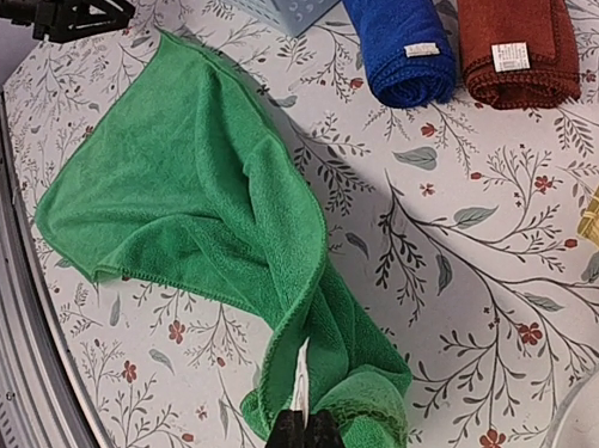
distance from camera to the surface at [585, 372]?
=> About 8.2 inches from the camera.
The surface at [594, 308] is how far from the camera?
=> Approximately 8.6 inches.
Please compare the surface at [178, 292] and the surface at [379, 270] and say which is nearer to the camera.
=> Looks like the surface at [379, 270].
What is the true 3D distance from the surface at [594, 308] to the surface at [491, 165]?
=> Somewhere around 5.0 inches.
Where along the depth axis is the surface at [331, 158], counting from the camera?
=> The surface at [331, 158] sits about 12.5 inches away.
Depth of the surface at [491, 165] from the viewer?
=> About 10.7 inches from the camera.
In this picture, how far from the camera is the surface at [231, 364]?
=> Approximately 11.4 inches.
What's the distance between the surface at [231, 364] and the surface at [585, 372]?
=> About 9.9 inches.
